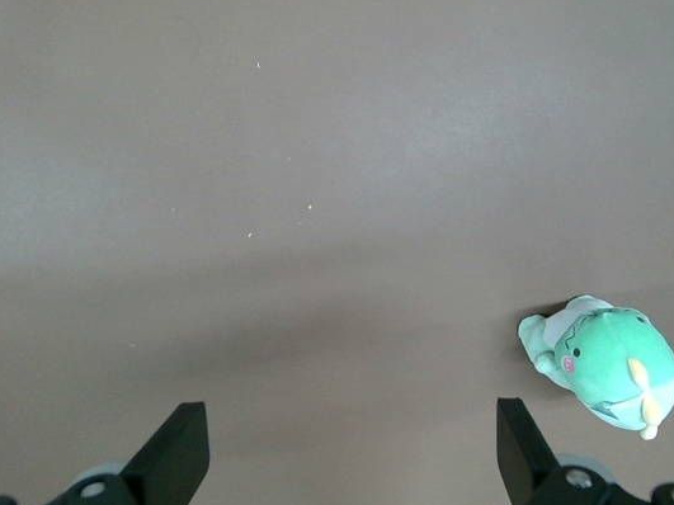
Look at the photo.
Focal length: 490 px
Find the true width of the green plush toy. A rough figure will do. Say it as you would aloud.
ninety-six millimetres
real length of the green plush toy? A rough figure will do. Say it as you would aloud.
one hundred forty-eight millimetres
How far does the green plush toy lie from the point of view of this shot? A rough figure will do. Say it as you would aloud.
four hundred thirty-nine millimetres
